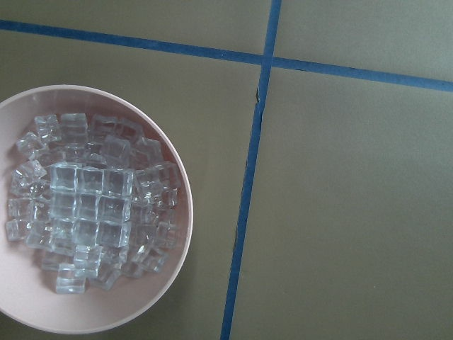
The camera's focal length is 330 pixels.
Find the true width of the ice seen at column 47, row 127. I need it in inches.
0.8
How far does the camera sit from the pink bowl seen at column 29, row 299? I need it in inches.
11.5
